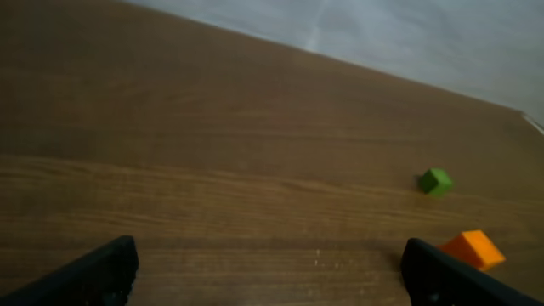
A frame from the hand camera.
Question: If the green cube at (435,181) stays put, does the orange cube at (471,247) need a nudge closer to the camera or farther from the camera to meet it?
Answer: Farther

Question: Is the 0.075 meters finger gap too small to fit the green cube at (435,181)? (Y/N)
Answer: N

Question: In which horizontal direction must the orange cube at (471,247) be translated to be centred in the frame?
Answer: Left

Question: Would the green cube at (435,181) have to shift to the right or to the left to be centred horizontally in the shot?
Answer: Left

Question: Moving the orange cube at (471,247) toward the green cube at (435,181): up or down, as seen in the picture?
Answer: Up

